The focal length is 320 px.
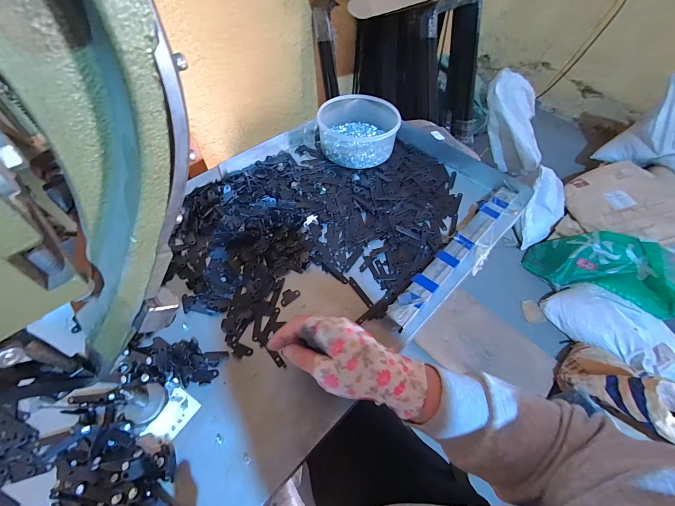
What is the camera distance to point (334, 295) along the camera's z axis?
16.82 inches

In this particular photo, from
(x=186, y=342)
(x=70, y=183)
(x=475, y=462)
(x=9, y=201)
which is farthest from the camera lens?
(x=186, y=342)

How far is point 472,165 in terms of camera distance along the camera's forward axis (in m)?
0.578

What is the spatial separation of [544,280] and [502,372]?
559 mm

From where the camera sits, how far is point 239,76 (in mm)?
1217

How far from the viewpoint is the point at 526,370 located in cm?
117.3

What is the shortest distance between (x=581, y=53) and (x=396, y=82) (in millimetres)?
1372

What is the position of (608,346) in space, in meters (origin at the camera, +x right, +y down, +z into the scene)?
(1.024, 0.354, 1.196)

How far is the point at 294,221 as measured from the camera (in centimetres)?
49.0

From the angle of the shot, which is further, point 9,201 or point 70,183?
point 70,183

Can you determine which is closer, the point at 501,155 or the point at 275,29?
the point at 275,29

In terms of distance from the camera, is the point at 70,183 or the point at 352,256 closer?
the point at 70,183

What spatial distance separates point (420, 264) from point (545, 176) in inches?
57.56

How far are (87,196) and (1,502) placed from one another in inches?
13.10

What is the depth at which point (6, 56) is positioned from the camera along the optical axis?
0.379ft

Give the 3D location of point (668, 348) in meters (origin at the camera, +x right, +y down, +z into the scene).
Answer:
(1.260, 0.362, 1.205)

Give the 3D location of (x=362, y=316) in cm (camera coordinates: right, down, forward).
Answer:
(3.1, 8.2, 40.9)

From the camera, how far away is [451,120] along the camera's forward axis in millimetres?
1722

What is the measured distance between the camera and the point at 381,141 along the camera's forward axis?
59.2 centimetres

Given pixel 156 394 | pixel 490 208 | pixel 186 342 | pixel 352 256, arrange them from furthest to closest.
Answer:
1. pixel 490 208
2. pixel 352 256
3. pixel 186 342
4. pixel 156 394

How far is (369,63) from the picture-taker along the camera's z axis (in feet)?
5.124

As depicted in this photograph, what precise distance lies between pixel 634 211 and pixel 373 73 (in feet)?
4.530

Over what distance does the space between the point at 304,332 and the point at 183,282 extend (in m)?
0.211
